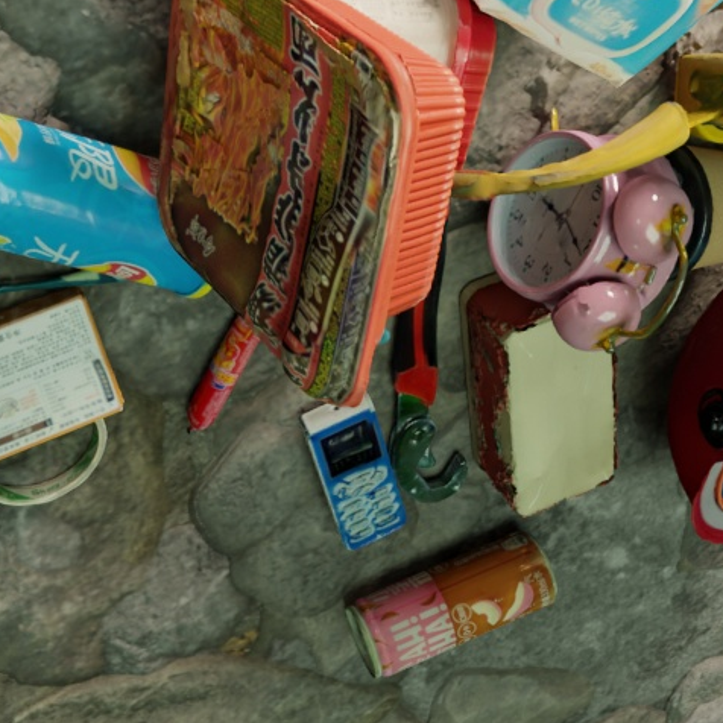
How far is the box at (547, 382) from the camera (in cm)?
92.9
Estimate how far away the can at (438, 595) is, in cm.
101.2
